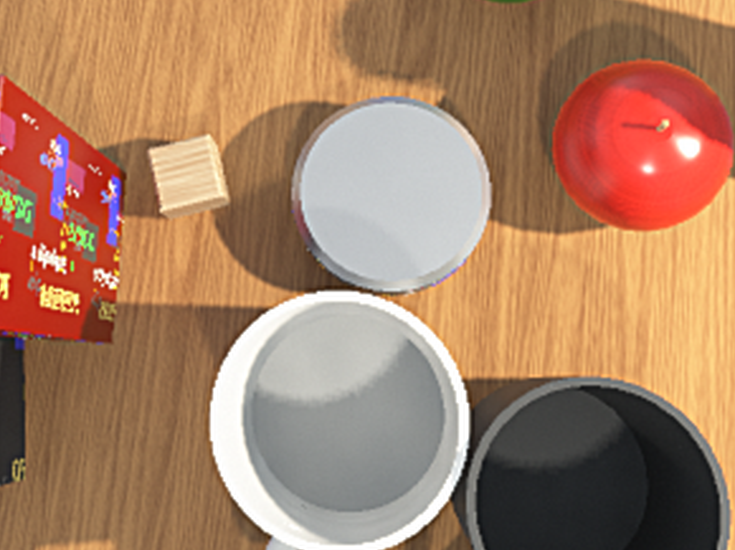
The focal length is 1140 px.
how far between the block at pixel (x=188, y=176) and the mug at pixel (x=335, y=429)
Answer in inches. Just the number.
5.1
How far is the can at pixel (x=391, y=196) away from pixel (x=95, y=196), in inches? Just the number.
4.9
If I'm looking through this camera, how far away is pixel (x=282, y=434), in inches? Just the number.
20.0
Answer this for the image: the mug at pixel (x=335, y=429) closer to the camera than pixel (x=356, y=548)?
no
